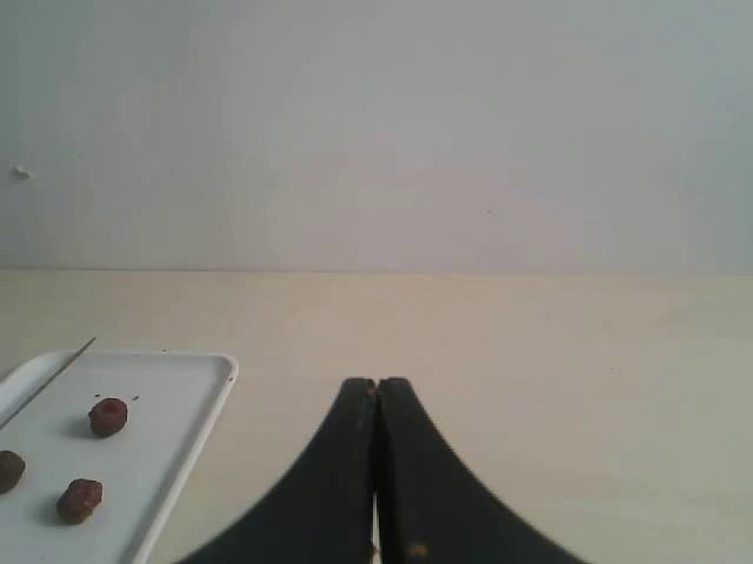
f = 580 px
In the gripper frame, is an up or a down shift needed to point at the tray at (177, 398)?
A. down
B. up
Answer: A
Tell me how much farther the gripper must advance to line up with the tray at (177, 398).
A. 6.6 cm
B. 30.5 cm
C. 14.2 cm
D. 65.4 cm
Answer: B
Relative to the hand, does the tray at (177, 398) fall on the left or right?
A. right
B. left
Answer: B
